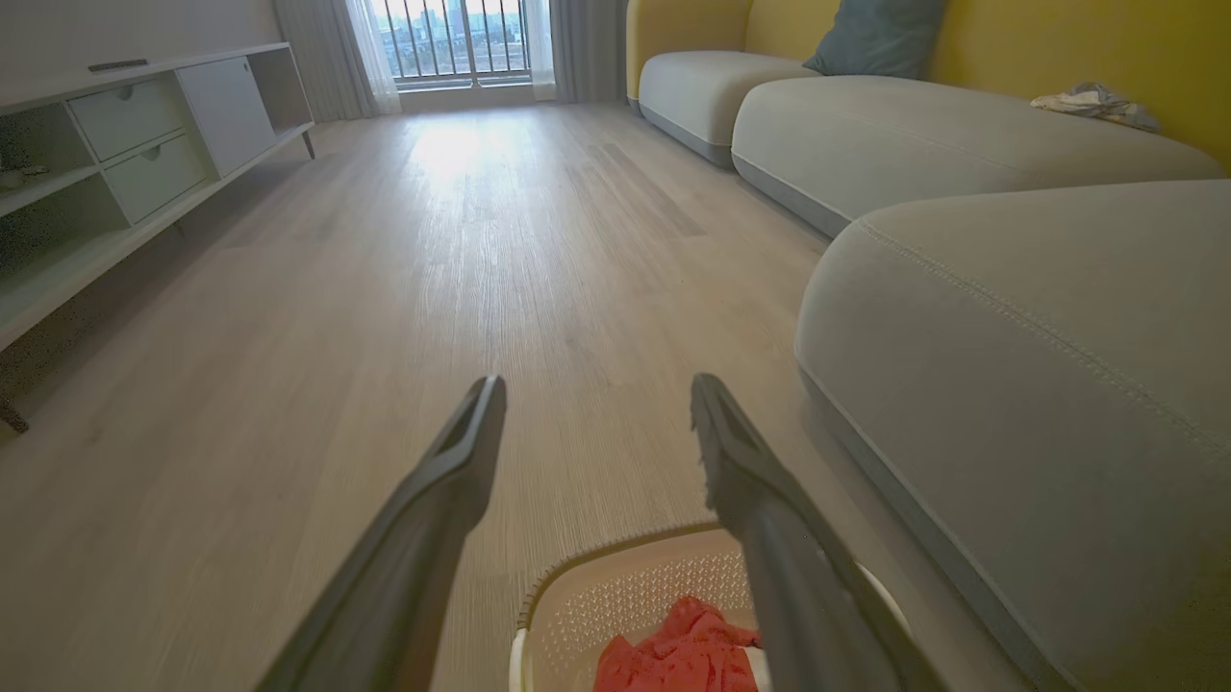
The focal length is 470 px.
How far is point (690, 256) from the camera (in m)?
1.28
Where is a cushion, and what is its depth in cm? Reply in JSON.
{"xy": [698, 83], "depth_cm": 192.1}
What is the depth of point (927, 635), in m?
0.49
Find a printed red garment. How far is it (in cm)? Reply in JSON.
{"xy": [690, 659], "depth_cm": 41.4}
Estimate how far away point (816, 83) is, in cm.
144.7
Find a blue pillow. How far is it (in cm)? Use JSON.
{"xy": [878, 41], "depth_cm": 151.7}
